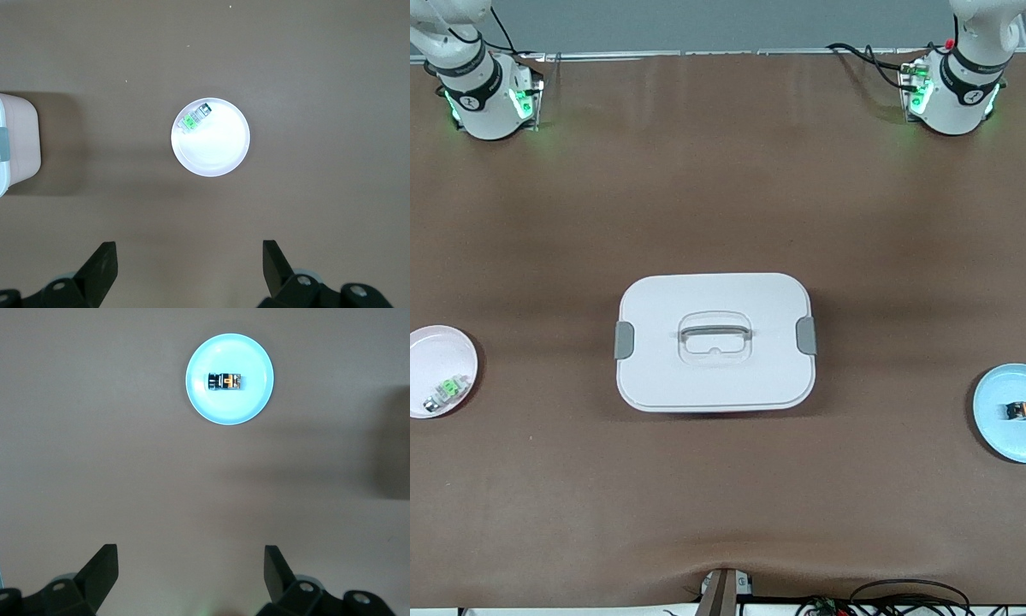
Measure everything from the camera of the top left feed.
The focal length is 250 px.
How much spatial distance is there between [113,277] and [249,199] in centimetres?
49.9

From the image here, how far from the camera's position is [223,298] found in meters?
0.651

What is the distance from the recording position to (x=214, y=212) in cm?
62.1

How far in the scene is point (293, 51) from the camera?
56.6cm

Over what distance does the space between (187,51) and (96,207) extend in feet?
1.462

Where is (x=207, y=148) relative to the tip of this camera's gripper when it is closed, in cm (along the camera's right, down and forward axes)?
(1.4, -7.5, 43.4)

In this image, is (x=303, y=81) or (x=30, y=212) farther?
(x=30, y=212)

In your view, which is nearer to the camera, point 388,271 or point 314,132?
point 314,132

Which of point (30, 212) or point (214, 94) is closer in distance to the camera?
point (214, 94)

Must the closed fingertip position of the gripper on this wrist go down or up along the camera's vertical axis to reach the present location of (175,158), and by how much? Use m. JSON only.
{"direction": "up", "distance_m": 0.052}

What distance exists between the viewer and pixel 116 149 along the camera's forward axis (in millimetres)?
607

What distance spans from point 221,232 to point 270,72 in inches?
15.92

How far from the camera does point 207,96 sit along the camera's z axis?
58.6cm

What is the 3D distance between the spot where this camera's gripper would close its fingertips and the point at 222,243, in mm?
498

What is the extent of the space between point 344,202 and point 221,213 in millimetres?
305

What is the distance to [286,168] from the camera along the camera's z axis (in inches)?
23.70

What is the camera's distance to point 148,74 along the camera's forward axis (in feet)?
1.910

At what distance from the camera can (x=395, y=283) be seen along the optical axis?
2.074ft

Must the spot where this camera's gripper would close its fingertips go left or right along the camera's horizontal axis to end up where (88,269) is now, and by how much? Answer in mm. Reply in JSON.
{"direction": "left", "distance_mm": 45}

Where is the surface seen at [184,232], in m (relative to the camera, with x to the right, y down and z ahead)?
(-0.055, 0.195, 0.630)

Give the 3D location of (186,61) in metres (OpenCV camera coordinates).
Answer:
(-0.047, -0.218, 0.576)

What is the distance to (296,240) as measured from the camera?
62.4 cm

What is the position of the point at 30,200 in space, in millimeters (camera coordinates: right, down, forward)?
(-454, 117, 631)

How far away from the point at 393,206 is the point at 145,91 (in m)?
0.667

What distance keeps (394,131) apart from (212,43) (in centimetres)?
47.8
